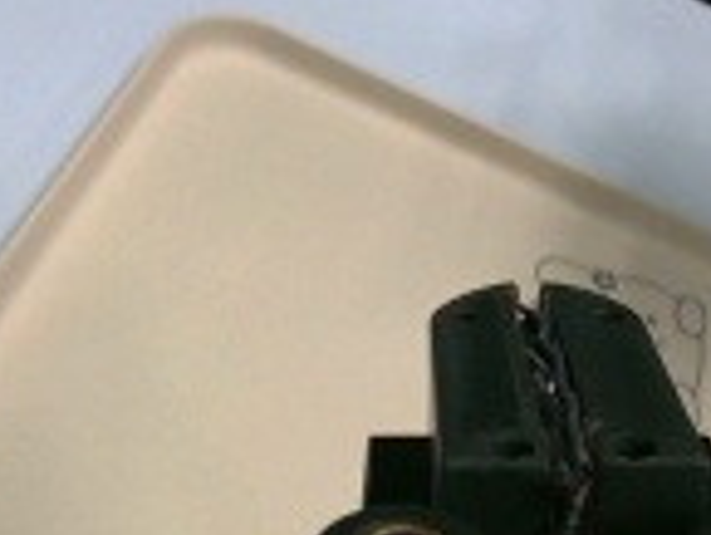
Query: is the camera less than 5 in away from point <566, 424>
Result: yes
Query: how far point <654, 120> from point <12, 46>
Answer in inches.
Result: 11.0 in
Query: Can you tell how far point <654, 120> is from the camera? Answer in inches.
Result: 19.3 in
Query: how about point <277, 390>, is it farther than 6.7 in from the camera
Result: yes
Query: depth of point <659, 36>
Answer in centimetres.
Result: 53.9 cm
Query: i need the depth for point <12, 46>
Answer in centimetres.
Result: 38.9 cm
